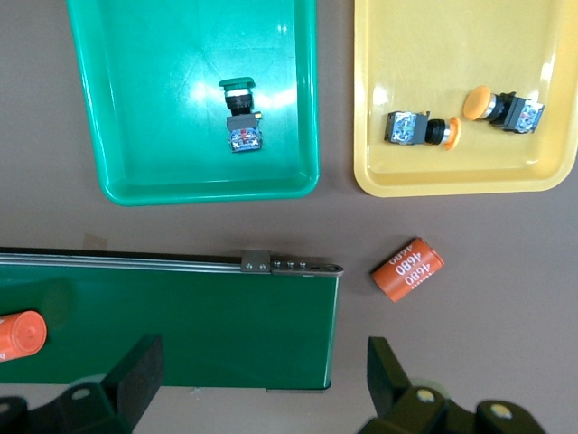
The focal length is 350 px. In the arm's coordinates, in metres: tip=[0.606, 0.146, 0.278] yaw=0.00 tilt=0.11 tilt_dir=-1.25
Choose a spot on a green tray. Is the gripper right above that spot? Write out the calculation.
Green tray: pixel (155, 58)
Where the gripper would land: (272, 217)
Error right in the picture ≈ -0.125 m
Error up in the picture ≈ 0.186 m
Picture right, in the arm's axes = (cos(yaw), sin(yaw)) = (cos(0.00), sin(0.00)) = (1.000, 0.000)
Picture up, in the arm's axes = (-sin(yaw), cos(yaw)) = (0.000, 1.000)
Move = error right × picture right + error up × picture up = -0.125 × (1.000, 0.000) + 0.186 × (0.000, 1.000) = (-0.125, 0.186) m
Target = tip + move = (0.606, 0.146) + (-0.125, 0.186) = (0.481, 0.332) m
Distance to move = √((-0.125)² + 0.186²) = 0.224 m
Lined up (within 0.02 m)? 0.224 ≥ 0.02, so no
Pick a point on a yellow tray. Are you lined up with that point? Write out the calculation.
Yellow tray: pixel (424, 51)
Where the gripper would land: (272, 217)
Error right in the picture ≈ 0.180 m
Error up in the picture ≈ 0.191 m
Picture right, in the arm's axes = (cos(yaw), sin(yaw)) = (cos(0.00), sin(0.00)) = (1.000, 0.000)
Picture up, in the arm's axes = (-sin(yaw), cos(yaw)) = (0.000, 1.000)
Move = error right × picture right + error up × picture up = 0.180 × (1.000, 0.000) + 0.191 × (0.000, 1.000) = (0.180, 0.191) m
Target = tip + move = (0.606, 0.146) + (0.180, 0.191) = (0.786, 0.337) m
Distance to move = √(0.180² + 0.191²) = 0.262 m
Lined up (within 0.02 m)? 0.262 ≥ 0.02, so no
